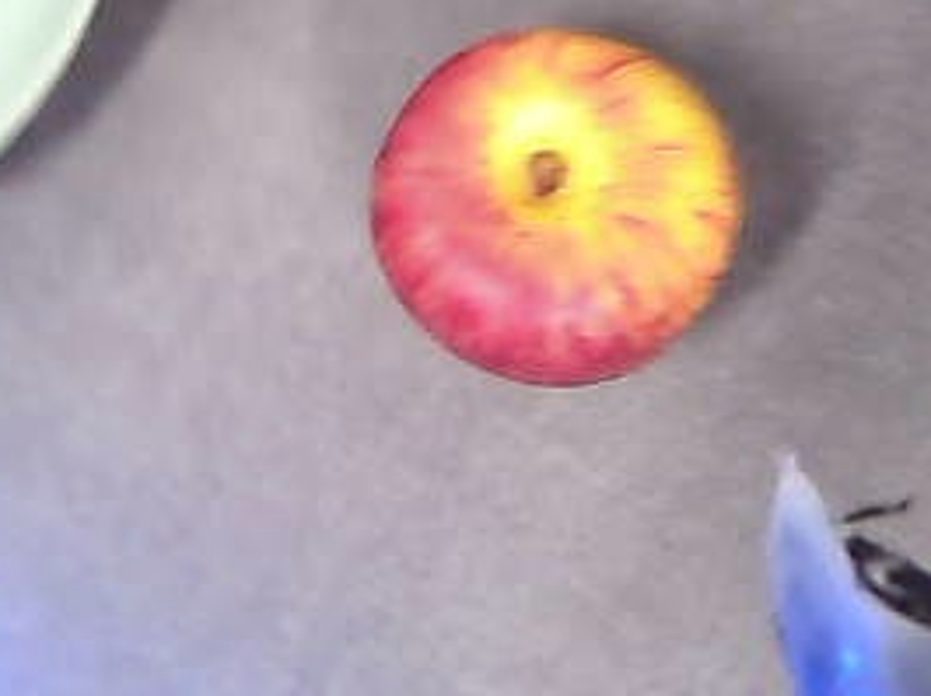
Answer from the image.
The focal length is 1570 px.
The apple has a width of 68 millimetres.
